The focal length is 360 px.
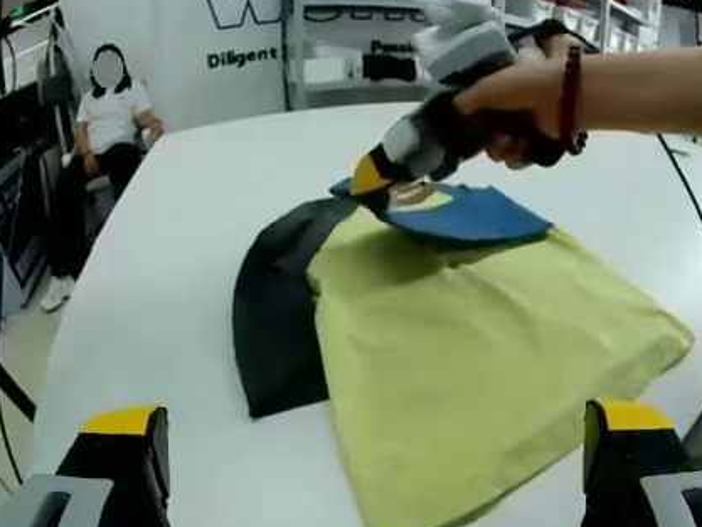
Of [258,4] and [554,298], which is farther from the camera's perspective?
[258,4]

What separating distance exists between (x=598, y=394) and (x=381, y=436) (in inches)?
6.75

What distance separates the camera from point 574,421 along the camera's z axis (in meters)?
0.204

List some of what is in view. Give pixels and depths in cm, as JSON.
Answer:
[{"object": "garment", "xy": [480, 351], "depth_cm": 27.2}, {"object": "white tabletop", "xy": [219, 519], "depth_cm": 17.1}, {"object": "dark template", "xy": [273, 325], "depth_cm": 29.1}]

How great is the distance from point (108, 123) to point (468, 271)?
2085mm

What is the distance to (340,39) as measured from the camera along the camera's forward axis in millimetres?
2372

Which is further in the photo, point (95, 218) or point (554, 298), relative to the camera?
point (95, 218)

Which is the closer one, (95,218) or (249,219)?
(249,219)

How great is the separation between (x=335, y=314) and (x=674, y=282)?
1.405ft

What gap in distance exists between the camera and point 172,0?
176.3 centimetres

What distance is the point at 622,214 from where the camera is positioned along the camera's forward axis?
47.0 centimetres

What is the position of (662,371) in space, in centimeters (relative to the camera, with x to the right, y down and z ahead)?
(28.3, 10.5, 22.4)

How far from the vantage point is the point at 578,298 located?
308 mm

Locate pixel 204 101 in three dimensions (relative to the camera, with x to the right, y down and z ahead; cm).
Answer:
(-109.5, -116.3, 227.6)

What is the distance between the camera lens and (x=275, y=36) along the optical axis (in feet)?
7.222

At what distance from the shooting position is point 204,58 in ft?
6.922

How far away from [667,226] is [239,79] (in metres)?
2.640

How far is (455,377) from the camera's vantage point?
0.827 ft
